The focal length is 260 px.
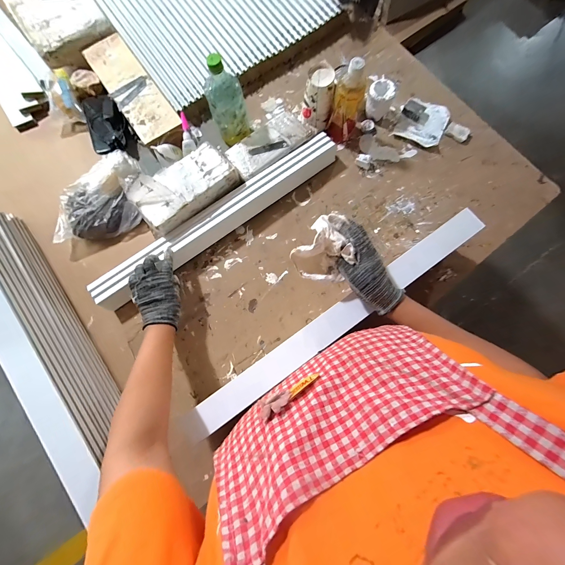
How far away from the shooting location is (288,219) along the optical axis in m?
0.667

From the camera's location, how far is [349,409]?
22.2 cm

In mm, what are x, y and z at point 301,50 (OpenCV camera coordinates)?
(56, -682, 772)

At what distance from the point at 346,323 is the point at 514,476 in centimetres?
31.5

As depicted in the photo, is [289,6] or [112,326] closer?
[112,326]

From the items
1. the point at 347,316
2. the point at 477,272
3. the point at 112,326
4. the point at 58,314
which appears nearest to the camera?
the point at 347,316

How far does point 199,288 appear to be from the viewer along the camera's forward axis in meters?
0.630

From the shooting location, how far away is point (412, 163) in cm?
69.4

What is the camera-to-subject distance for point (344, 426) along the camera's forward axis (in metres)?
0.216

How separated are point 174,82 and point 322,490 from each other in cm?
93.1

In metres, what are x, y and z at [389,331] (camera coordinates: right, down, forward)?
(0.116, 0.053, 0.284)

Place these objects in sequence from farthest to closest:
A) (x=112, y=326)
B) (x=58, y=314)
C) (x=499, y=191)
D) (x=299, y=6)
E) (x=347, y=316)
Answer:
(x=299, y=6) > (x=499, y=191) > (x=112, y=326) > (x=58, y=314) > (x=347, y=316)

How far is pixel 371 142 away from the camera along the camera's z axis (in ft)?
2.313

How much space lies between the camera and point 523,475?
0.495ft

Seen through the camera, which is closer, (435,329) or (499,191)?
(435,329)

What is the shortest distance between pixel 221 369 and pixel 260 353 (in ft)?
0.305

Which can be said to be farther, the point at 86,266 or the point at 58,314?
the point at 86,266

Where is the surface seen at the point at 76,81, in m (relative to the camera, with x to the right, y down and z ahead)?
(-0.544, -0.532, 0.692)

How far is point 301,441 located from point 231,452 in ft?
0.258

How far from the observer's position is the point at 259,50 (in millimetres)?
720

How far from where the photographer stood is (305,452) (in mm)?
203

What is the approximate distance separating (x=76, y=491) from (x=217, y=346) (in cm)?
31.1

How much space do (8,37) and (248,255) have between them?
0.950 meters
